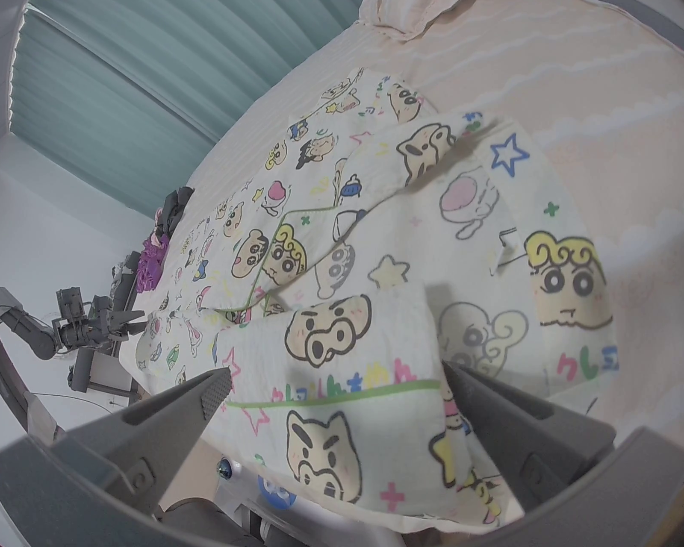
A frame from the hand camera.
Q1. Determine the distance from the spot at pixel 251,346 to the spot at pixel 258,388.
A: 15 mm B: 26 mm C: 44 mm
A1. B: 26 mm

Q2. Work out how far the spot at pixel 217,263 is from the camera's viewpoint.
A: 282 mm B: 614 mm
A2. A: 282 mm

Q3. Which is nearest the camera out of the spot at pixel 530,297 and the spot at pixel 237,313?
A: the spot at pixel 530,297 B: the spot at pixel 237,313
A3. A: the spot at pixel 530,297

Q4. what depth is the spot at pixel 280,301 at
A: 80 mm B: 18 mm C: 37 mm D: 170 mm
A4. D: 170 mm

Q5. Can you tell me whether the spot at pixel 251,346 or the spot at pixel 220,96 is closer to the camera?
A: the spot at pixel 251,346 B: the spot at pixel 220,96
A5. A: the spot at pixel 251,346

Q6. What's the range from the camera to the spot at pixel 258,388?
A: 156 mm B: 111 mm C: 221 mm
A6. B: 111 mm

